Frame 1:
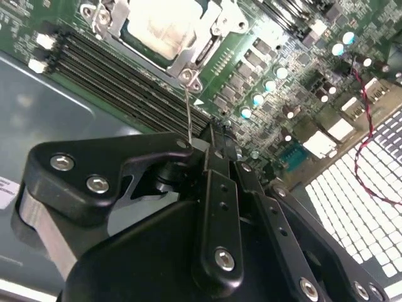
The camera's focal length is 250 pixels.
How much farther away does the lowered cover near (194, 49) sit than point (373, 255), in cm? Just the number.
4.2
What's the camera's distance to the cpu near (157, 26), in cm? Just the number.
17.0
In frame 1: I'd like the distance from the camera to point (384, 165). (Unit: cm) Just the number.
15.9
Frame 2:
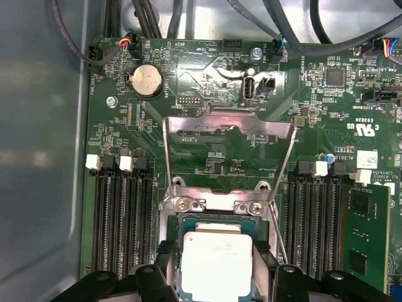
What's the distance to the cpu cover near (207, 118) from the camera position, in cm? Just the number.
16.1
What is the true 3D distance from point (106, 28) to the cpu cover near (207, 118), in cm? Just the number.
10.2
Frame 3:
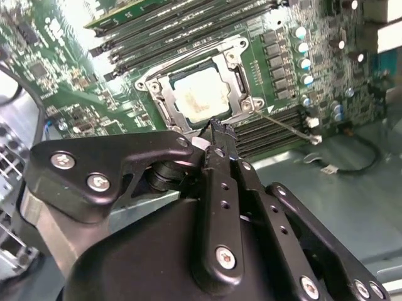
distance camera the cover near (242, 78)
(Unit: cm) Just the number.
21.9
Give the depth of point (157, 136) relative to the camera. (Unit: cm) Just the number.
10.6
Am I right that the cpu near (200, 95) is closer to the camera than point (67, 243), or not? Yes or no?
No
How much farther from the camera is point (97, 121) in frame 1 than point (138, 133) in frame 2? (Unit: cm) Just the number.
4.1
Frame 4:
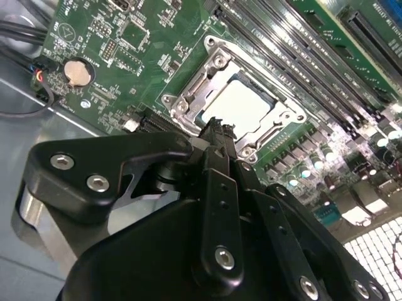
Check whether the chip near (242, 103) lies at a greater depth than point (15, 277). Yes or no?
Yes
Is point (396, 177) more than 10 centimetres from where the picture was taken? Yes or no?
Yes
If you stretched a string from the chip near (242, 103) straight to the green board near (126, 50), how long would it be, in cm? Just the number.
9.4
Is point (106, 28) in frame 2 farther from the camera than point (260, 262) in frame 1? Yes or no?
Yes
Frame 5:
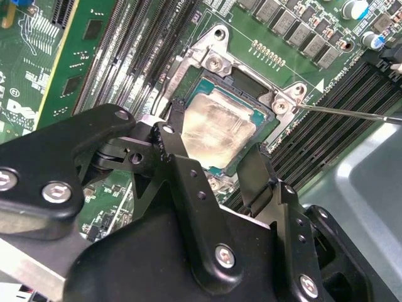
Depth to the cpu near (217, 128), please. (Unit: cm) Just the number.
14.9
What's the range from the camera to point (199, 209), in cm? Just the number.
7.3
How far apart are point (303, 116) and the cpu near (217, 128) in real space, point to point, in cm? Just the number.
5.4
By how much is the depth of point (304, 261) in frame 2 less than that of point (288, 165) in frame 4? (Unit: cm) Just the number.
7.2
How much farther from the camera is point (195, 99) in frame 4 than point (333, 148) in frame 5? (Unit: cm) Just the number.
2.6
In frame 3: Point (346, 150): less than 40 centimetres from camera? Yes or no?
Yes
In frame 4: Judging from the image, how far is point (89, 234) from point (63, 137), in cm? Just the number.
15.3
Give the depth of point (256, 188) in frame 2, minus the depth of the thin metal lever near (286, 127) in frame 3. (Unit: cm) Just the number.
-8.2
